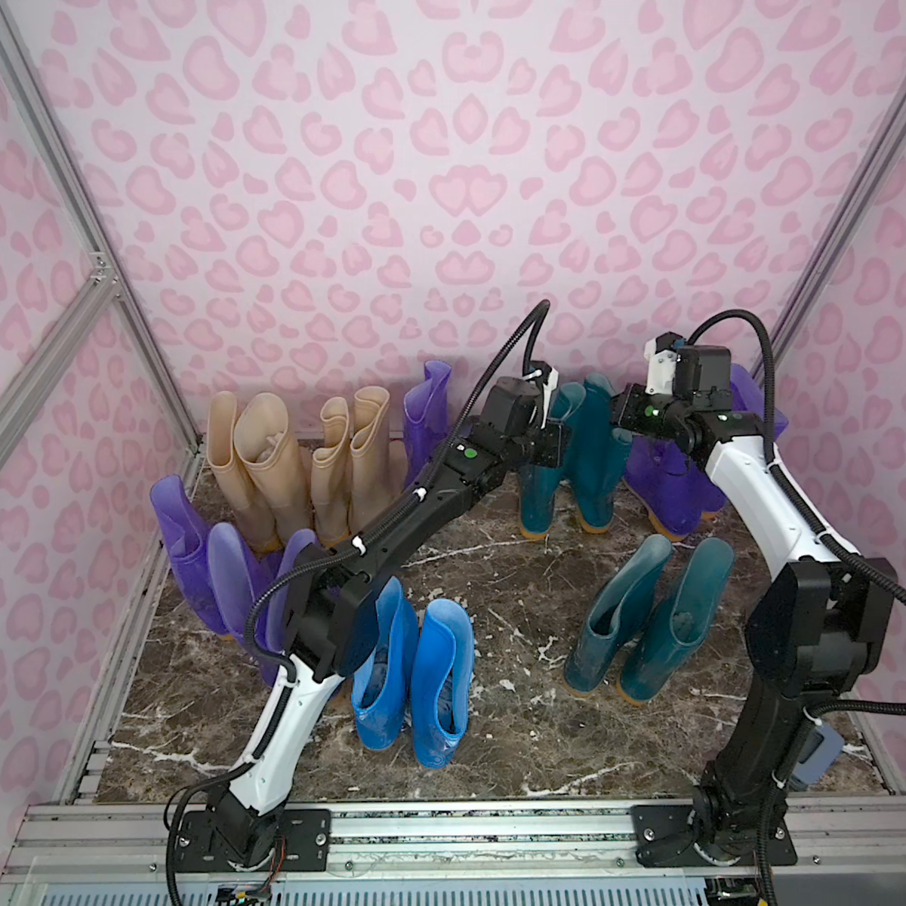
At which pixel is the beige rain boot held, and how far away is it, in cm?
(332, 462), 84.7 cm
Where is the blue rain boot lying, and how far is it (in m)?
(442, 650), 0.656 m
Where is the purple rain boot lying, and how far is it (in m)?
(426, 405), 0.899 m
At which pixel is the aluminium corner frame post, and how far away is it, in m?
(105, 281), 0.919 m
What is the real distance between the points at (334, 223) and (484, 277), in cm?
27.1
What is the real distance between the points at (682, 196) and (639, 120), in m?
0.143
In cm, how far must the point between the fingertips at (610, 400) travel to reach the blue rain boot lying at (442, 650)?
50.0
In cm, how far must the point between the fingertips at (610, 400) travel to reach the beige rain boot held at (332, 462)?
45.4
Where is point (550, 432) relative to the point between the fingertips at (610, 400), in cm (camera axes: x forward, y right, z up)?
-12.0, -12.2, -6.2
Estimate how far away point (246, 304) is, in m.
1.034
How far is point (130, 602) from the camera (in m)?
1.039
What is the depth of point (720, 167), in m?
0.864
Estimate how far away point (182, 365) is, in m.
1.129
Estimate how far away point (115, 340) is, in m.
1.003
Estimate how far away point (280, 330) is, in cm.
107.4
